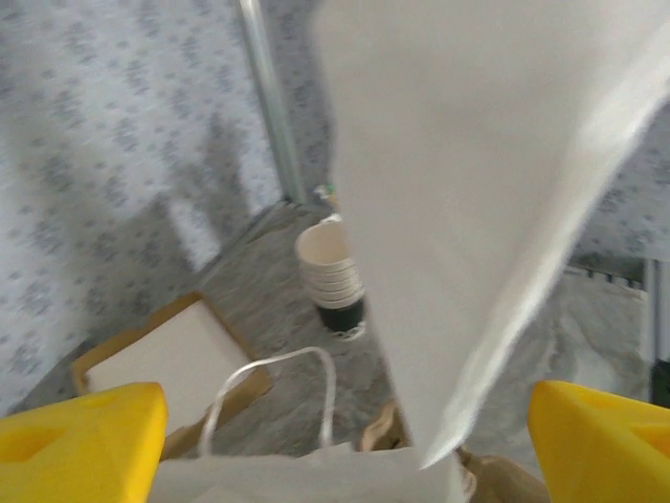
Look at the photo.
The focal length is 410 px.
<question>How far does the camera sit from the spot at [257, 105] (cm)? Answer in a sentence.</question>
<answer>The estimated depth of the spot at [257, 105] from the camera is 85.4 centimeters.</answer>
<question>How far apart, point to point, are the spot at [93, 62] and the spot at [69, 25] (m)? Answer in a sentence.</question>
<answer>The distance of the spot at [93, 62] from the spot at [69, 25] is about 0.047 meters.</answer>
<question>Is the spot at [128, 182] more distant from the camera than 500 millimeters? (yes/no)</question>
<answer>Yes</answer>
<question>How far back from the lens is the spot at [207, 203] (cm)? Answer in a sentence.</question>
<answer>Seen from the camera, the spot at [207, 203] lies at a depth of 79.9 centimeters.</answer>
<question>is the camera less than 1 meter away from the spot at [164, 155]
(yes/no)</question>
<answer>Yes</answer>
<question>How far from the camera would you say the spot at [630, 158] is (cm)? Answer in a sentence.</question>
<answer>Looking through the camera, the spot at [630, 158] is about 60.9 centimeters away.</answer>
